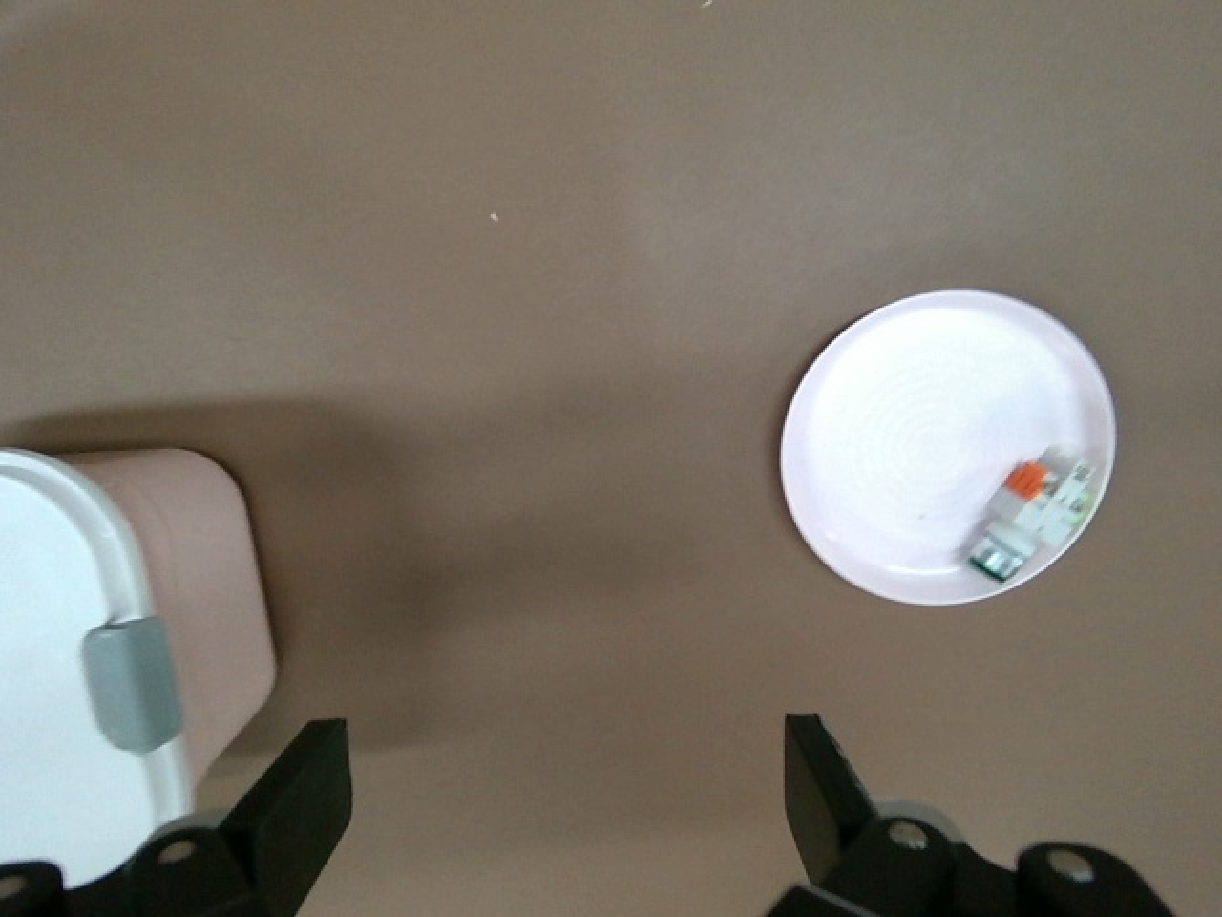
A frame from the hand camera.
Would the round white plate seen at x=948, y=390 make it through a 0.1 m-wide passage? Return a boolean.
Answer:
false
